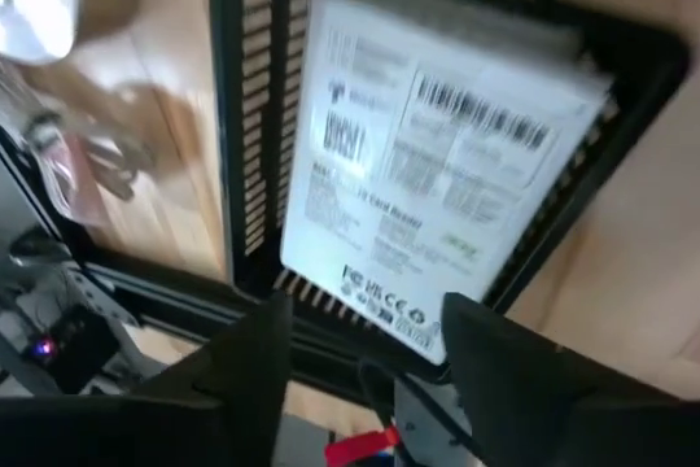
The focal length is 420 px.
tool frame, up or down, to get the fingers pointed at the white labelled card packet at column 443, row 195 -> Up.
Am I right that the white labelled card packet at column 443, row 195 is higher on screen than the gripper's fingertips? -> Yes.
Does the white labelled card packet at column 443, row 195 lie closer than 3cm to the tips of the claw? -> No.
